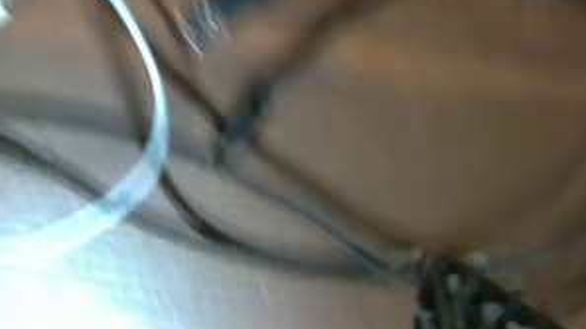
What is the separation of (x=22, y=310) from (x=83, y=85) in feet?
0.294

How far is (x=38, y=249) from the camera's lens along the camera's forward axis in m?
0.230

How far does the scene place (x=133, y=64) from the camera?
0.220 m

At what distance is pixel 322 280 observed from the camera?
24.7 centimetres

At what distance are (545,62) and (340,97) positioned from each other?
0.234 feet

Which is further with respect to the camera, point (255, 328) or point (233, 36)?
point (255, 328)

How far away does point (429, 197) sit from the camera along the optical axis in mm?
245

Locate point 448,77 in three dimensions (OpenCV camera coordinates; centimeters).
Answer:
(5.3, -3.1, 23.6)

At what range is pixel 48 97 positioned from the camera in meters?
0.218

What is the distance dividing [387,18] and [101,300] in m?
0.146

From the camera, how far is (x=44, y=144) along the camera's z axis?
0.222 m

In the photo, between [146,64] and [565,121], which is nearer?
[146,64]

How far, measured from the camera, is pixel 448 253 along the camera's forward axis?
0.824 feet

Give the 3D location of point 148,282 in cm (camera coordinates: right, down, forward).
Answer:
(-5.4, 4.4, 23.9)

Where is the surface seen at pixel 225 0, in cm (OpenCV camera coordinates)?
(-2.3, -5.7, 21.9)

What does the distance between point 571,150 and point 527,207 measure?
0.025 metres

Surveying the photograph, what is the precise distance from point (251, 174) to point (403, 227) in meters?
0.058

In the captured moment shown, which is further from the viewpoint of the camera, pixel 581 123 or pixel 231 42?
pixel 581 123

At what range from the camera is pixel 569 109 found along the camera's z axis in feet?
0.802

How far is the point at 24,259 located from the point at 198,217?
0.067m

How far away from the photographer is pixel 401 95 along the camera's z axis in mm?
235
